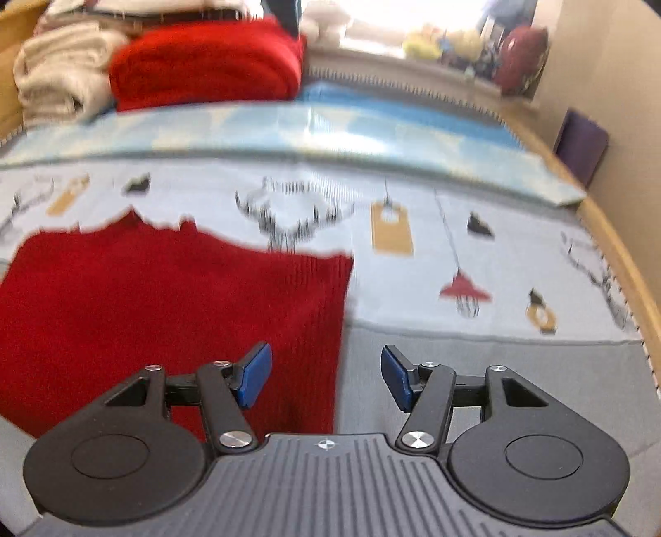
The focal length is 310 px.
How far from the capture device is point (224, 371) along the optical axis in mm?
96

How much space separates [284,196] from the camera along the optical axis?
47.6 cm

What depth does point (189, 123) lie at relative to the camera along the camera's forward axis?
640 millimetres

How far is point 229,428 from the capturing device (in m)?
0.061

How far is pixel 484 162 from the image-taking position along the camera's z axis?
2.200ft

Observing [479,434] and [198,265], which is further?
[198,265]

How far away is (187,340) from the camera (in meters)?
0.261

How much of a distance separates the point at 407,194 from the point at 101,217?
1.756 feet

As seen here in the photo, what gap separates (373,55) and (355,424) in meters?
1.252

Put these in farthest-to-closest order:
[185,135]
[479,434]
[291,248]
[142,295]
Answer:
[185,135]
[291,248]
[142,295]
[479,434]

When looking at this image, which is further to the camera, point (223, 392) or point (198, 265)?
point (198, 265)

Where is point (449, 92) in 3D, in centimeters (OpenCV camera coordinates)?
(50.1, -77.4, 105.1)

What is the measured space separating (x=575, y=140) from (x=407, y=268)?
3.435 ft

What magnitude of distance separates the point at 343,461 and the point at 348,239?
38.5 cm

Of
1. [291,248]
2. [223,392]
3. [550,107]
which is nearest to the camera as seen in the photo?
[223,392]

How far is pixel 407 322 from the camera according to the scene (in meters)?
0.343

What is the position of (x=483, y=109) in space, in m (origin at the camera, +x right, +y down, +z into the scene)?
(0.666, -0.727, 1.068)

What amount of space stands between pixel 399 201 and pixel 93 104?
3.104ft

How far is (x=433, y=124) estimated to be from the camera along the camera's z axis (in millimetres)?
800

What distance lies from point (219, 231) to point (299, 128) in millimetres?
372

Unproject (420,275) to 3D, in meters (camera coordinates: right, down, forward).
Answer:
(0.121, -0.003, 0.396)

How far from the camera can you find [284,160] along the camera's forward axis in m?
0.556

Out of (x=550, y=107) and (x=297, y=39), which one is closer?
(x=297, y=39)
